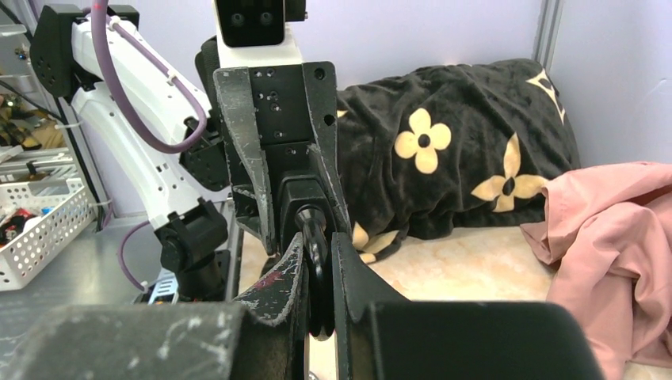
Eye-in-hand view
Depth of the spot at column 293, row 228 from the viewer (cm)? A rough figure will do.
15 centimetres

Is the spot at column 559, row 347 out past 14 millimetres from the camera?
yes

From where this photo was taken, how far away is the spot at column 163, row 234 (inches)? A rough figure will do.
18 inches

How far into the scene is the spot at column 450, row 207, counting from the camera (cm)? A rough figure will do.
61 centimetres

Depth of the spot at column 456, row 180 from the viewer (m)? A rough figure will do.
0.59 metres

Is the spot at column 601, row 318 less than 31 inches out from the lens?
yes

